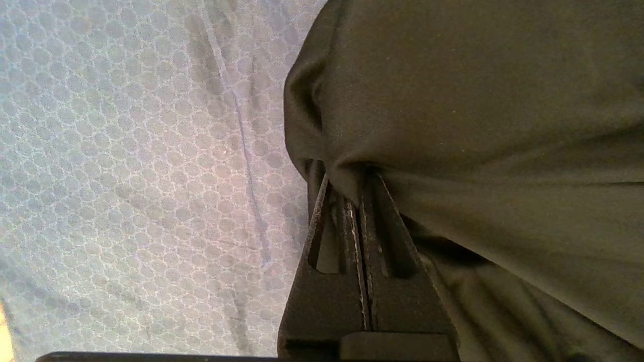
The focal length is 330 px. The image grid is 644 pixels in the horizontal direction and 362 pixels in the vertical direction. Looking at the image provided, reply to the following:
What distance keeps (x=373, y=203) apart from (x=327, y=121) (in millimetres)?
38

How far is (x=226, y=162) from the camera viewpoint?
0.14 m

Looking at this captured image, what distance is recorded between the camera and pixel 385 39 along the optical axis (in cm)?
11.9

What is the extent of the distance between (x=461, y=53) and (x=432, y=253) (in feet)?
0.28

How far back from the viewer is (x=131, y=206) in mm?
147

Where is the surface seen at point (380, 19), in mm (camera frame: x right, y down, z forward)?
(21, -60, 116)

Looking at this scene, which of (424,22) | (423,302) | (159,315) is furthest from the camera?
(159,315)

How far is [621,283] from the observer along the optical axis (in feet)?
0.47

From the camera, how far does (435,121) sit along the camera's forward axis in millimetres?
128

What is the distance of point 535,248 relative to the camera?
0.466 ft

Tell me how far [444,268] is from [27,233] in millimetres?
193

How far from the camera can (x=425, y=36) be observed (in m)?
0.12

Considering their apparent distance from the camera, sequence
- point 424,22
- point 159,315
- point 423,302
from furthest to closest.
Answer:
point 159,315 > point 424,22 > point 423,302

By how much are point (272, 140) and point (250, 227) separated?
4.2cm

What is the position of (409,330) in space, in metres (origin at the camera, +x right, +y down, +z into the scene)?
(0.019, 0.032, 0.071)

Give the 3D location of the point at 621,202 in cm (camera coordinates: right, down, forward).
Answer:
(12.5, 0.7, 13.4)

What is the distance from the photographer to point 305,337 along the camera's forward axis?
0.230 feet

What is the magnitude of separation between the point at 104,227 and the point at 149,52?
0.08 m

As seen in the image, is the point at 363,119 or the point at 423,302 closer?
the point at 423,302

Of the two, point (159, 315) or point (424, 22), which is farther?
point (159, 315)

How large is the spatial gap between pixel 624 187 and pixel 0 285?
11.49 inches

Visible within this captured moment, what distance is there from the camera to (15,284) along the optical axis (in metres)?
0.16
